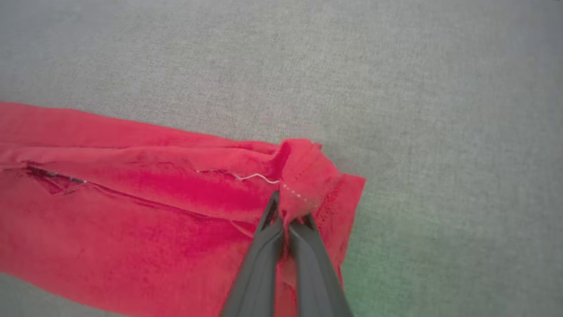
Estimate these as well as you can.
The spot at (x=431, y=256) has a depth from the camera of one hundred twenty-five millimetres.
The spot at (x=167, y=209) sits one hundred forty-four millimetres from the camera.
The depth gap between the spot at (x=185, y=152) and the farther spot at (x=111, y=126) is twenty-eight millimetres.
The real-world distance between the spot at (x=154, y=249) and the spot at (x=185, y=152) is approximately sixty-five millimetres.
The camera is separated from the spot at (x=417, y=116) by one hundred fifty-five millimetres.
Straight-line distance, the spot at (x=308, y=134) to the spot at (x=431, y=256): one hundred seven millimetres.
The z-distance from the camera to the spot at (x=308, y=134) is one hundred fifty-eight millimetres.
